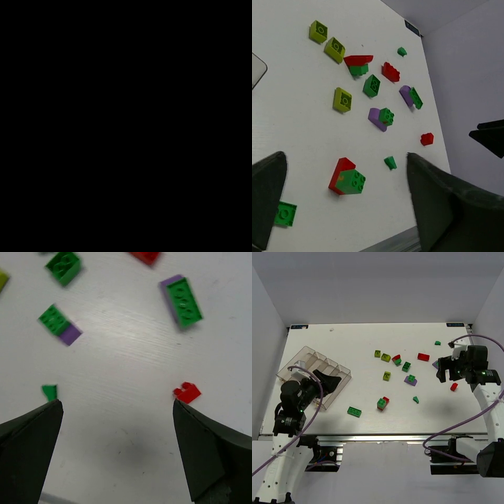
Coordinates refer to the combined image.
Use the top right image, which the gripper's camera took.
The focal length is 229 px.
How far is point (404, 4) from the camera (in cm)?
77.9
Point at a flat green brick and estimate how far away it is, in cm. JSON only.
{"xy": [287, 214], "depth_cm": 34.6}
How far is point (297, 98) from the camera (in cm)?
41.8
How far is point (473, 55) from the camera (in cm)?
83.5
